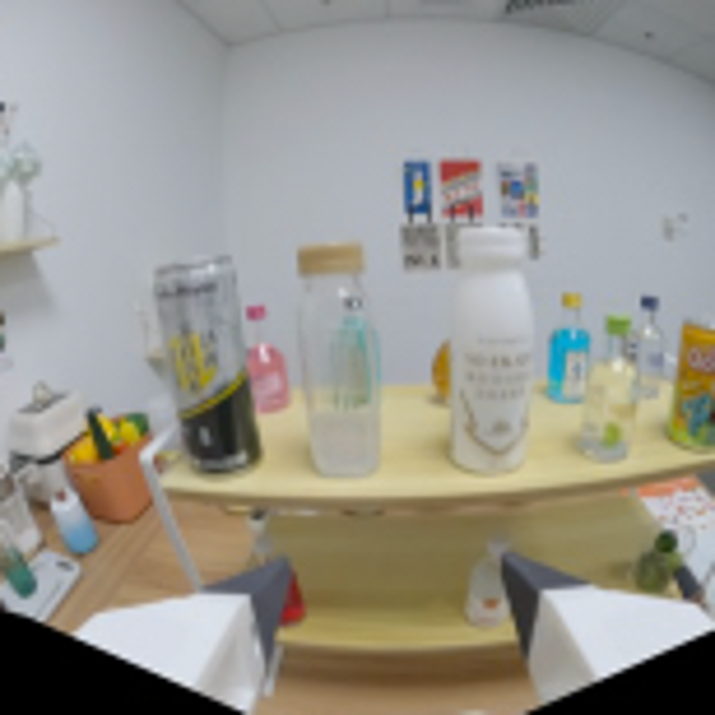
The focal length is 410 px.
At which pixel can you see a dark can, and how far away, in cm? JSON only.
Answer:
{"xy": [206, 369], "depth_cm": 23.8}

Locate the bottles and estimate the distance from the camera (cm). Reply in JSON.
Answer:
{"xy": [489, 383], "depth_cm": 22.3}

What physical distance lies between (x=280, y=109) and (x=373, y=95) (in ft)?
1.635

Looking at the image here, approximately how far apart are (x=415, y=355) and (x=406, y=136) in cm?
115.3

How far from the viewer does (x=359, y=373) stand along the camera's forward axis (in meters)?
0.237

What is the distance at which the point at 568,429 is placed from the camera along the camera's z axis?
0.929 feet

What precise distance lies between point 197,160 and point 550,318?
197.8 centimetres

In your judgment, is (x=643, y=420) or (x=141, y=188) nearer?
(x=643, y=420)

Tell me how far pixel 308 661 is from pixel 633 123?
8.765 feet

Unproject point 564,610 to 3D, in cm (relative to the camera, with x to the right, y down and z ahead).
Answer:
(4.8, 6.0, 7.3)

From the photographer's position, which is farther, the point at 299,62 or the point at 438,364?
the point at 299,62

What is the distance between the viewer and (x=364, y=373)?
238 millimetres

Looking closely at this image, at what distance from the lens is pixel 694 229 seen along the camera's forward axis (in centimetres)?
170.6

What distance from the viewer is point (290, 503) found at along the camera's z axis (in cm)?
24.2

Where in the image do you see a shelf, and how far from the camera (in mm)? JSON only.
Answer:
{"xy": [448, 480], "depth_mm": 239}

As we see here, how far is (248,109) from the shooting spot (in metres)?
1.873

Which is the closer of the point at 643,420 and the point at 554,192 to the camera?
the point at 643,420

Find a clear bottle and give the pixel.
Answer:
(341,364)

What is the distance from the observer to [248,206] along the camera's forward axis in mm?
2019

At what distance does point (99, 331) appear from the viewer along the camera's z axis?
111.3 centimetres

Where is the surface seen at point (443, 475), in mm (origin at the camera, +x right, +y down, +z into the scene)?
(54, 75, 245)

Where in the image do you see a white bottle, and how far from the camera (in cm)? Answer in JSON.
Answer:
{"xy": [489, 350], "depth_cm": 21.9}
